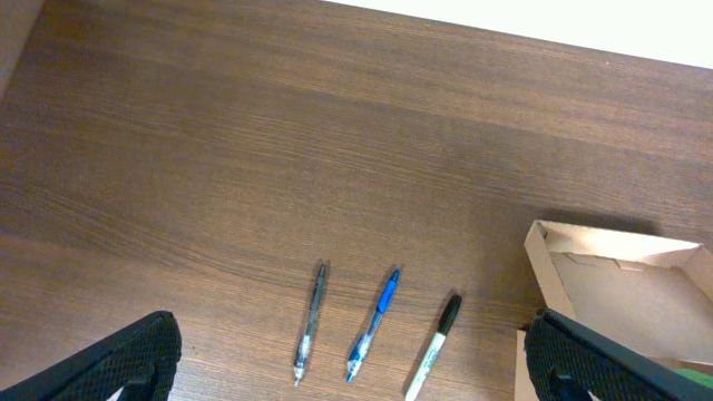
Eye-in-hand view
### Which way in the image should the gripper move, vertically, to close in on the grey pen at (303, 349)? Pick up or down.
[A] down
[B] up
[A]

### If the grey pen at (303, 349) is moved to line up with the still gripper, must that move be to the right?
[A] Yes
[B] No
[A]

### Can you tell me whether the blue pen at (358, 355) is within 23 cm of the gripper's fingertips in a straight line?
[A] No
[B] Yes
[A]

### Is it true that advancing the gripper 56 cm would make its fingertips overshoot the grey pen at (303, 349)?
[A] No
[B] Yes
[B]

